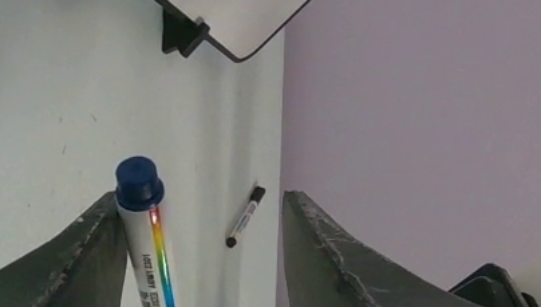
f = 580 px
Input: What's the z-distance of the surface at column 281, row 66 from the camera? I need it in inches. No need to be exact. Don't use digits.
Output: thirty-five inches
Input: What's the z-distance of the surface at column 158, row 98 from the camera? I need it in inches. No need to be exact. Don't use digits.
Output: seventeen inches
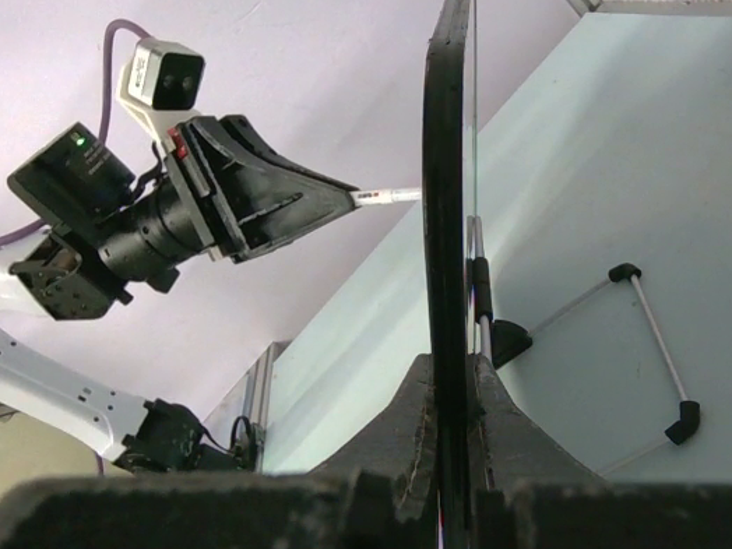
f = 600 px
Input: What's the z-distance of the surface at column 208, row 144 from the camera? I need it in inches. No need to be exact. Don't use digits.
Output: seventeen inches
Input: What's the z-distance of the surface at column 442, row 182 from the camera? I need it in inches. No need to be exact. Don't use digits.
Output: three inches
